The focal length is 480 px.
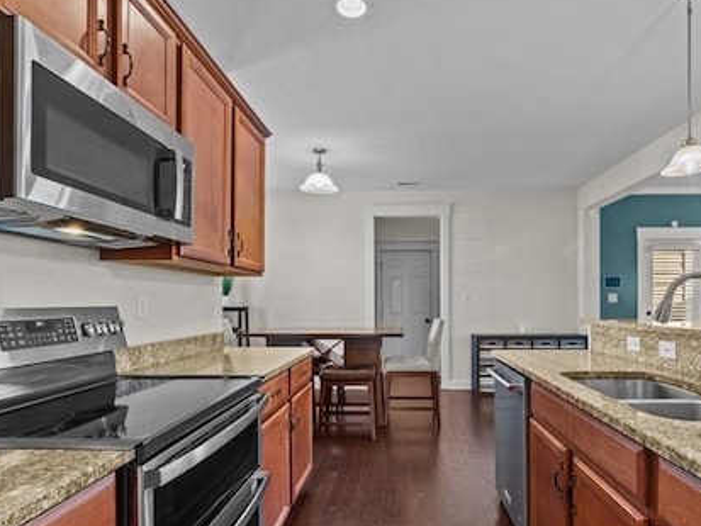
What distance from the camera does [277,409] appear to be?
2.16m

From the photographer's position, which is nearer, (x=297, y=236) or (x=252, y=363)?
(x=252, y=363)

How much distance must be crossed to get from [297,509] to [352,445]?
1.14 meters

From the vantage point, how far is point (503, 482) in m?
2.38

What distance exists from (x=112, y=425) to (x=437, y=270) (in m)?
6.30

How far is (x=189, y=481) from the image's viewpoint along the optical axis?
3.95 ft

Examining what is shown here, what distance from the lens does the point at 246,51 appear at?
2.77m

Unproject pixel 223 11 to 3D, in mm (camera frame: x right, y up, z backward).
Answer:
(-579, 1164, -2382)

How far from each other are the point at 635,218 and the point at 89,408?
251 inches

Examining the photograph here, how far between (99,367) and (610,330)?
8.05 ft

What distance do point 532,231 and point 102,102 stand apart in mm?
5457

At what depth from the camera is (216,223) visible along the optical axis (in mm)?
2387

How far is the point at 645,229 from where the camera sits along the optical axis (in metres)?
5.86

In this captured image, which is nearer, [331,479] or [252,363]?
[252,363]

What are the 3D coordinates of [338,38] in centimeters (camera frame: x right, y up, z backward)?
(-5, 116, -260)

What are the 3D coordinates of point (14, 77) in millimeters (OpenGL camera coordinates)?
(-722, 398, -1135)

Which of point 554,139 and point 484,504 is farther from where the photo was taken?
point 554,139

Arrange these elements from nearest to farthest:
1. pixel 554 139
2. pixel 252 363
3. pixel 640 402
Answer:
pixel 640 402, pixel 252 363, pixel 554 139

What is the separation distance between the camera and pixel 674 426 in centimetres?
106

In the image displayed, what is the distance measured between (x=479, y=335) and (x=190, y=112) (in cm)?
427

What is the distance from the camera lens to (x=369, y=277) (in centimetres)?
610

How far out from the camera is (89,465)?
0.88 metres

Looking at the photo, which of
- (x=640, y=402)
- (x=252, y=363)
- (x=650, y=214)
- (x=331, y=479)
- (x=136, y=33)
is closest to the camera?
(x=640, y=402)
